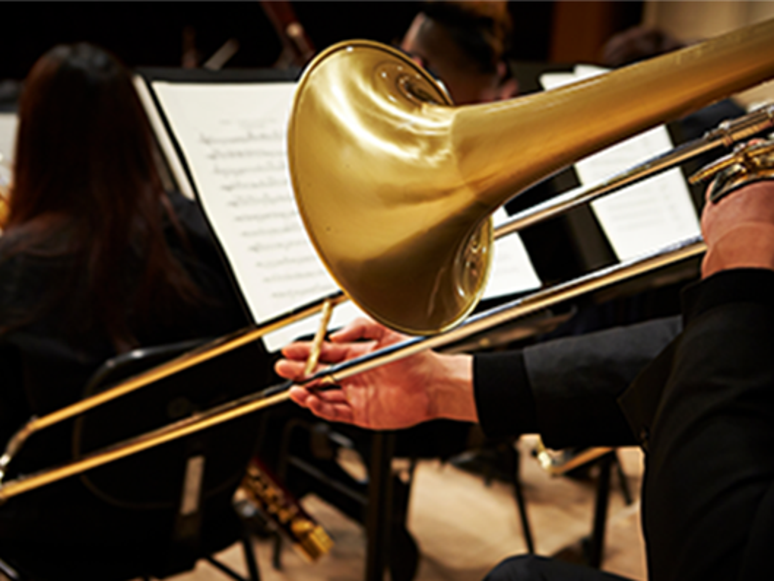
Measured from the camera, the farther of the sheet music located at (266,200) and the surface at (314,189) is the sheet music located at (266,200).
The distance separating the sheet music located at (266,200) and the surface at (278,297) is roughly twelve centimetres.
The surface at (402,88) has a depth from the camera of ninety-nine centimetres.
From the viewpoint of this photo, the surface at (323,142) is ninety-four centimetres away.
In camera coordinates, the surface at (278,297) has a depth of one hundred twenty-three centimetres.
